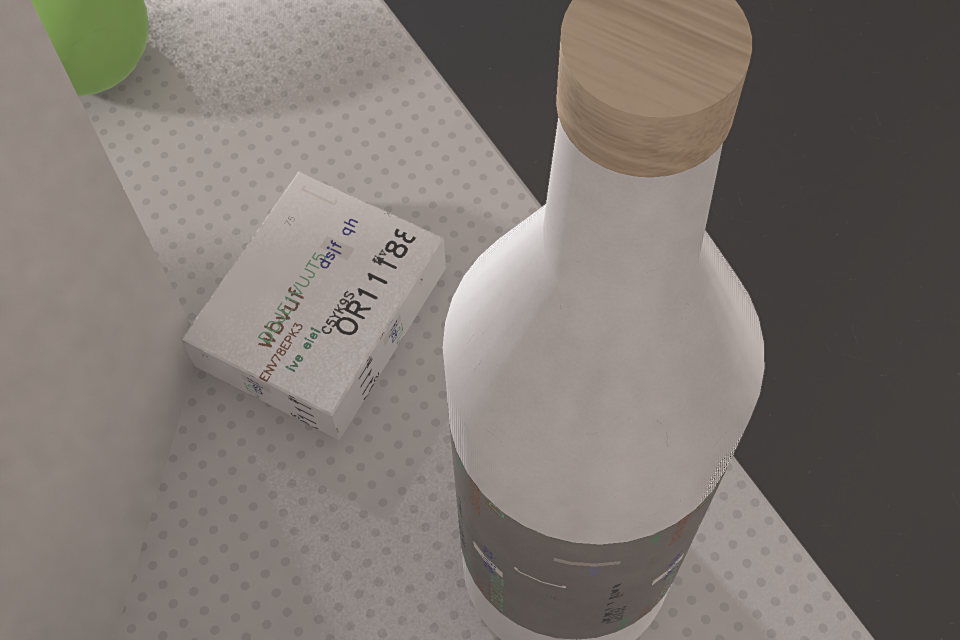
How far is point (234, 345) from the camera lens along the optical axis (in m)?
0.48

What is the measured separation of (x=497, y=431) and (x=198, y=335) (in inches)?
8.87

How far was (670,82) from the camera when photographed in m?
0.20

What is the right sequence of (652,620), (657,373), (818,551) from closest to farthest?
(657,373), (652,620), (818,551)

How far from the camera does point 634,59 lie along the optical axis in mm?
202

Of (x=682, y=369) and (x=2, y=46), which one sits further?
(x=2, y=46)

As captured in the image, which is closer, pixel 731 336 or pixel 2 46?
pixel 731 336

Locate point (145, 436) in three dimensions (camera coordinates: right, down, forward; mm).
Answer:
(-120, 42, 464)

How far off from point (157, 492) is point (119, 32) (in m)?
0.19

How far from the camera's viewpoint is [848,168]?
4.660 feet

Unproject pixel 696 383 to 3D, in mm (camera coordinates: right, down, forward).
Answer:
(46, 13, 275)

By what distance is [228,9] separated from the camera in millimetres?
587

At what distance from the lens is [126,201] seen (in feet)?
1.35

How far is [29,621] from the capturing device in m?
0.39

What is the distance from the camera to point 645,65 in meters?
0.20

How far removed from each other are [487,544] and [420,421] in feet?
0.45

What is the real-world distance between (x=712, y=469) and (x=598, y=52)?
12.8cm
